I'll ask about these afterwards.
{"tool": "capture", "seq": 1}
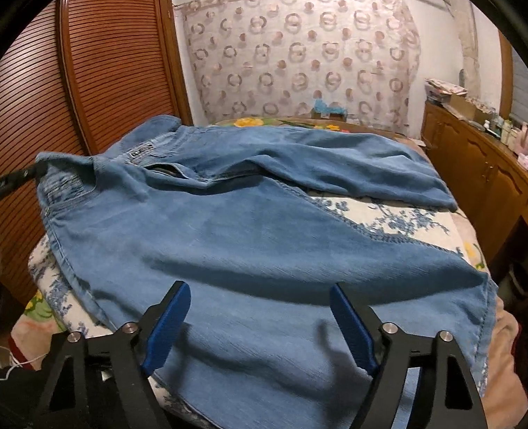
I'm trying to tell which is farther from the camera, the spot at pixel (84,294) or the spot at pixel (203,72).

The spot at pixel (203,72).

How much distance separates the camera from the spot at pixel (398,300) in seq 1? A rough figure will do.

125 mm.

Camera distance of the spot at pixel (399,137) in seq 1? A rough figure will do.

1183 mm.

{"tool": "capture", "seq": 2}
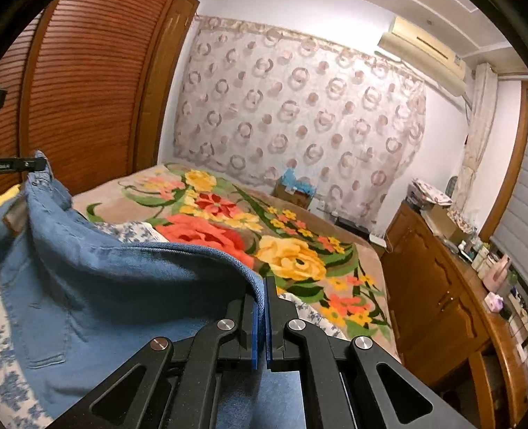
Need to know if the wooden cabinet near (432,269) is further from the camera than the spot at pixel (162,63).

Yes.

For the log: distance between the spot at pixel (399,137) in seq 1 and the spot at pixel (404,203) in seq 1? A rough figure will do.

1312 mm.

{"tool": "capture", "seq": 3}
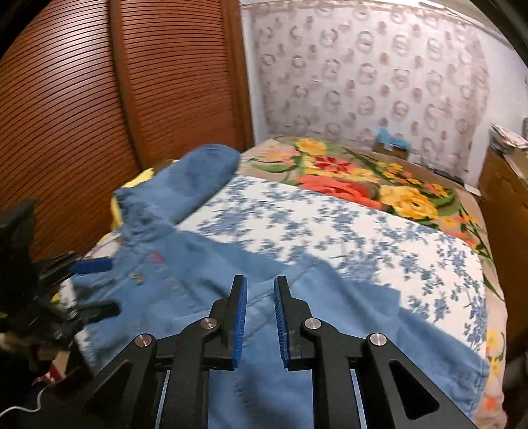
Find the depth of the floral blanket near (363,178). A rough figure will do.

997 mm.

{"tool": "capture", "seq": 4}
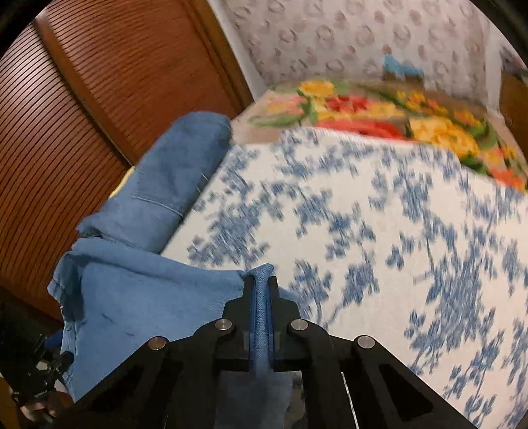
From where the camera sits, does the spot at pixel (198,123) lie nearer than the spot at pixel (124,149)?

Yes.

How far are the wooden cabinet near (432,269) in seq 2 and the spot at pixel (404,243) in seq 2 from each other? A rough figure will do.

455 mm.

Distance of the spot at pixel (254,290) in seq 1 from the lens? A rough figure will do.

138 mm.

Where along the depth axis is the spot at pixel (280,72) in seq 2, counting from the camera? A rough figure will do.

1617 mm.

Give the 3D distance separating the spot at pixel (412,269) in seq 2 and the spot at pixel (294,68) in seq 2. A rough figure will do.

1869 mm.

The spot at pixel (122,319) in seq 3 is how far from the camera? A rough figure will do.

200 mm.

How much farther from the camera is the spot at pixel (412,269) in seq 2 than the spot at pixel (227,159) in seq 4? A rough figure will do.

1016 mm.

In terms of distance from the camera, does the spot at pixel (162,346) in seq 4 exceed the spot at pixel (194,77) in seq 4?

No.

